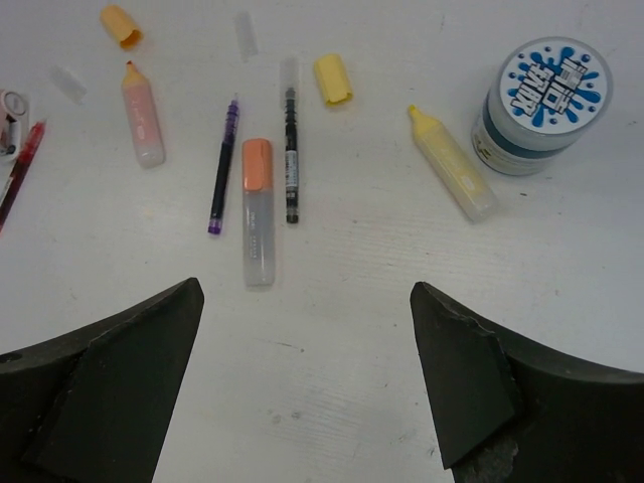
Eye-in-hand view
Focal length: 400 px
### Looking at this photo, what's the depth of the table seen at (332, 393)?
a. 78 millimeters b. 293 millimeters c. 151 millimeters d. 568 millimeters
b

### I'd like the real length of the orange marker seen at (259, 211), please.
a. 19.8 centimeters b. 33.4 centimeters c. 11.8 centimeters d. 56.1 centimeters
c

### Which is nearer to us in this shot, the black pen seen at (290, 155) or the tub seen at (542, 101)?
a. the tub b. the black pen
a

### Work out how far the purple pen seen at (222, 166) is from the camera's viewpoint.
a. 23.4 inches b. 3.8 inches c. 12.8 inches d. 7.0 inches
c

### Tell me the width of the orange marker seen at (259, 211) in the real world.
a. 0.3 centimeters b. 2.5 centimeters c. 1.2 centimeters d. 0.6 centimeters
b

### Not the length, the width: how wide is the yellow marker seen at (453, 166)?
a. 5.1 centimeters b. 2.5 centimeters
b

